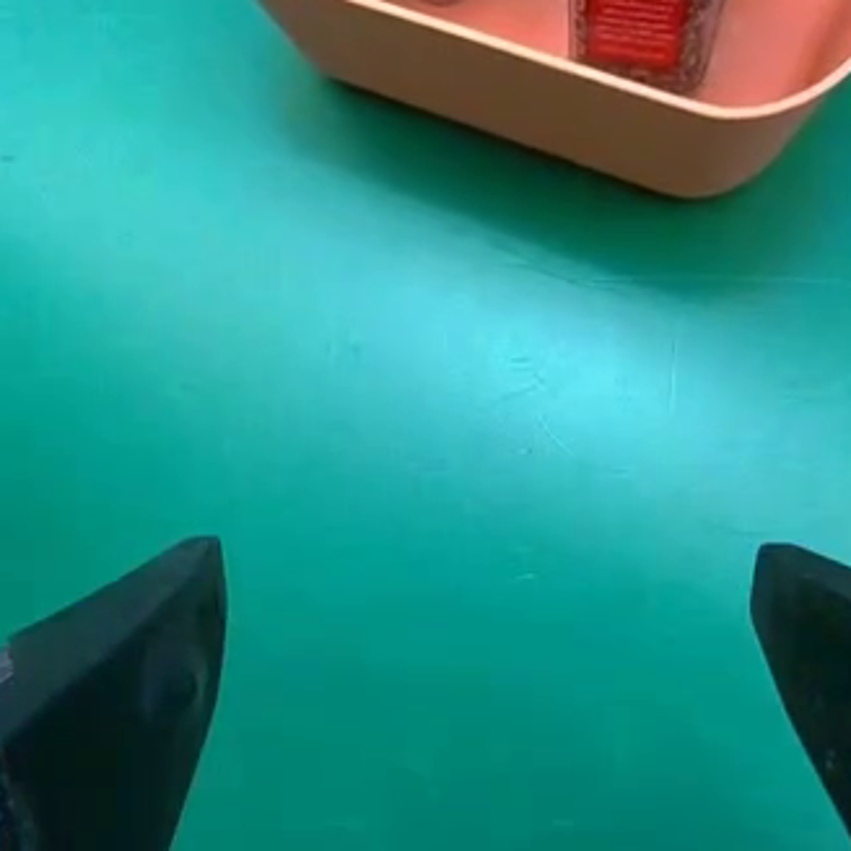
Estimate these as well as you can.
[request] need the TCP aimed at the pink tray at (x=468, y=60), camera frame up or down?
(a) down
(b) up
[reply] (b)
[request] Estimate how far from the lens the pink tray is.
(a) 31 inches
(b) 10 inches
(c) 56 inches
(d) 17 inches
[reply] (b)
